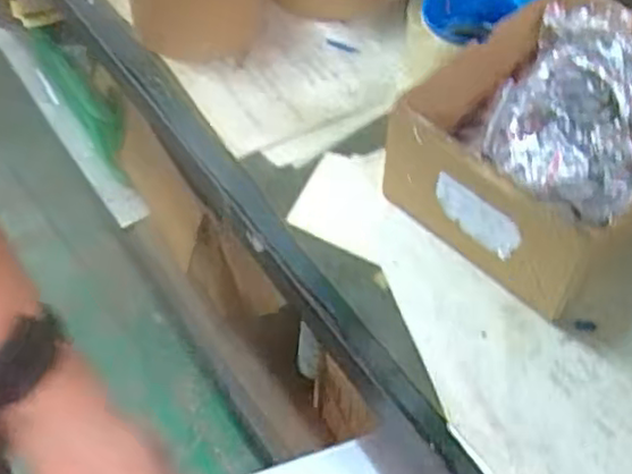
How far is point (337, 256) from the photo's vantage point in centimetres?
49.3

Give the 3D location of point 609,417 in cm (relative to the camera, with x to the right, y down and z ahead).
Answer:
(17.0, 10.4, 42.7)

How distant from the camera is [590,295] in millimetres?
473

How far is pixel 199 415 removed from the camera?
127.4 cm

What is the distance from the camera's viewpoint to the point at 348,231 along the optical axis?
1.662ft

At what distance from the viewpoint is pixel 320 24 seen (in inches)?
25.28

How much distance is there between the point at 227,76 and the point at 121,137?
0.469 metres

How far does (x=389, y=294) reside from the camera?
0.479 meters

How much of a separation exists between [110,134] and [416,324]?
701mm

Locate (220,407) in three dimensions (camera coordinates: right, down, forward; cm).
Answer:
(-16.2, 29.0, 128.0)

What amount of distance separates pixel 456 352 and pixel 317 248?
0.114 m

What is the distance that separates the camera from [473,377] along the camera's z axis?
43.8cm

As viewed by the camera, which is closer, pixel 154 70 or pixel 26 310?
pixel 26 310

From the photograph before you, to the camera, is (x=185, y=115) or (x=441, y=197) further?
(x=185, y=115)

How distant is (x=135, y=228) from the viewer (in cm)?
105.4

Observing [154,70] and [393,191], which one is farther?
[154,70]

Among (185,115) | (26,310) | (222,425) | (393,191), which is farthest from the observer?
(222,425)

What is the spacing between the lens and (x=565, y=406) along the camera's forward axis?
431 millimetres

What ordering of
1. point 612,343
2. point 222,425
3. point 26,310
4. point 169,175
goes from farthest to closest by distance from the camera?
point 222,425 > point 169,175 > point 612,343 > point 26,310

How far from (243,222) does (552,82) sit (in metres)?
0.240

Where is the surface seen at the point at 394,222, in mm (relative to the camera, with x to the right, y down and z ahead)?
(55, -10, 512)

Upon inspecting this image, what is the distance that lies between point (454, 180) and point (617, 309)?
13.8 cm

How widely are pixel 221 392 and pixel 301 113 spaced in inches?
31.97
